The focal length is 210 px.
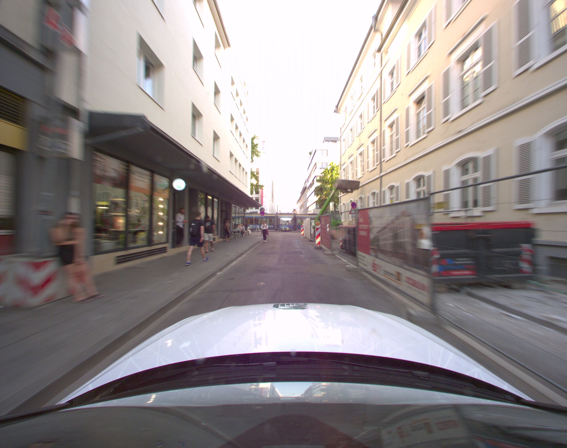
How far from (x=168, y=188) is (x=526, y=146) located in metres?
11.9

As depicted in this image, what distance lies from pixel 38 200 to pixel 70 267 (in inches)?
62.6

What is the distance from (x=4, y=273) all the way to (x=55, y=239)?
813mm

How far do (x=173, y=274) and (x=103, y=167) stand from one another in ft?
10.8

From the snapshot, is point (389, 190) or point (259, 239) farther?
point (259, 239)

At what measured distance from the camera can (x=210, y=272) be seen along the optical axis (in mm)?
6247

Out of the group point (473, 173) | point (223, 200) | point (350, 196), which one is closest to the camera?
point (473, 173)

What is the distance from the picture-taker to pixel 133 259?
6.80m

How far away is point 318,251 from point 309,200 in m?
52.9

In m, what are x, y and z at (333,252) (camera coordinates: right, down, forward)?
(2.22, 1.43, 10.29)

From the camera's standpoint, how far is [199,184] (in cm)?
1174

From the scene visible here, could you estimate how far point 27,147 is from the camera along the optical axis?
4016mm

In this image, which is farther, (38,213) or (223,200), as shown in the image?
(223,200)

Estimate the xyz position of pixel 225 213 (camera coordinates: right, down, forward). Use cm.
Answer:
(-545, -80, 1859)

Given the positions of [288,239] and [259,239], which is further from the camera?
[288,239]

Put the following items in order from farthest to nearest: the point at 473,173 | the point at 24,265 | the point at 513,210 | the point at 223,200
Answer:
the point at 223,200, the point at 473,173, the point at 513,210, the point at 24,265

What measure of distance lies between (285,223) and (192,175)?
1160 inches

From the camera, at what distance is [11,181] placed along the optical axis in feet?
12.6

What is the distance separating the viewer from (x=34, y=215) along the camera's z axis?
4.07 metres

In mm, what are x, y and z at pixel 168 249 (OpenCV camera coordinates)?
(-4904, 1093, 8783)

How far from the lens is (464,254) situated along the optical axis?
4.72m

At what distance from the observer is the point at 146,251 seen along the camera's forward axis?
7356 mm

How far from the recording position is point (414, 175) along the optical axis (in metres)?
11.3
